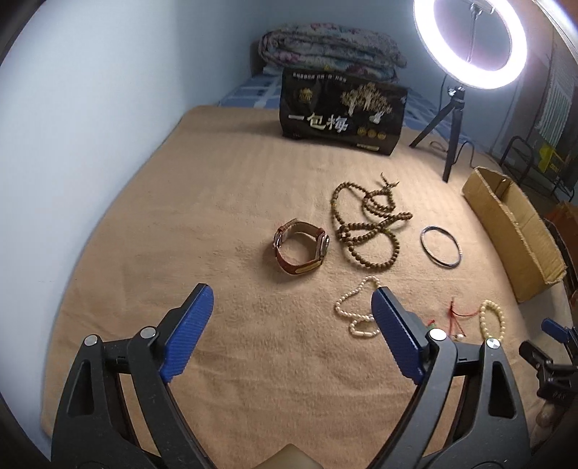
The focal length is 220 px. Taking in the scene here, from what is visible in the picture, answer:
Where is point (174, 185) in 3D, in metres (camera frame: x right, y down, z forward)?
(-0.174, -0.063, 0.301)

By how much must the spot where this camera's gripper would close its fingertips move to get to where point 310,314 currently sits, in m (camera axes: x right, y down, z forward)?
(0.019, 0.046, 0.064)

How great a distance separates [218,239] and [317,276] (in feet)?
0.382

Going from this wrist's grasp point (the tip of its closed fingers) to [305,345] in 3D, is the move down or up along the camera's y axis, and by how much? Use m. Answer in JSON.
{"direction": "down", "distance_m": 0.069}

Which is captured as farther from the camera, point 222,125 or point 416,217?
point 222,125

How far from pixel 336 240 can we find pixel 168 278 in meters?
0.191

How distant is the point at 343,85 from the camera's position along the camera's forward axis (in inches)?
12.93

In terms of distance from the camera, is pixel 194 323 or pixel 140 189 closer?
pixel 194 323

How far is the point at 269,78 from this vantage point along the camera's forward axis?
0.874 metres

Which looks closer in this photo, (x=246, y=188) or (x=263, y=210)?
(x=263, y=210)

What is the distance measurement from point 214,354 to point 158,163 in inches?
13.20

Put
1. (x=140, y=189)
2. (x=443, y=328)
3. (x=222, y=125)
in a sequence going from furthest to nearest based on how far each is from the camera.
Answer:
(x=222, y=125), (x=140, y=189), (x=443, y=328)

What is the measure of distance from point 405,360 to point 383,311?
3.0 centimetres

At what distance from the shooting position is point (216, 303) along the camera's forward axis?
0.196 m

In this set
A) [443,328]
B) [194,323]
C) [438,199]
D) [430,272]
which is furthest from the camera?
[438,199]

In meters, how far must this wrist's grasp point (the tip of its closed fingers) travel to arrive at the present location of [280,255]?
0.088

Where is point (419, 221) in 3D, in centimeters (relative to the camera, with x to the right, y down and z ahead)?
(18.6, -0.9, 28.1)

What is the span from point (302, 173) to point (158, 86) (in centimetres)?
35.1

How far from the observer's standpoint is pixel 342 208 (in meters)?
0.288

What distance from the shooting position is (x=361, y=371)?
0.160 meters

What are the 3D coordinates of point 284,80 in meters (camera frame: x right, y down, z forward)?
(-0.010, -0.268, 0.342)

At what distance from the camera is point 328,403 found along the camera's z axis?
141 mm

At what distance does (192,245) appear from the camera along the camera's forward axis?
23.5cm

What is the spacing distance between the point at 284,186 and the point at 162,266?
19.3cm

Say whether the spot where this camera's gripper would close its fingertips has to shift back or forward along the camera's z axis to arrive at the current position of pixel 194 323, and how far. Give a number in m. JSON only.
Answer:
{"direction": "back", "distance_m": 0.044}

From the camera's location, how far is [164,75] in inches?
13.09

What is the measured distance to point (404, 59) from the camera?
30.23 inches
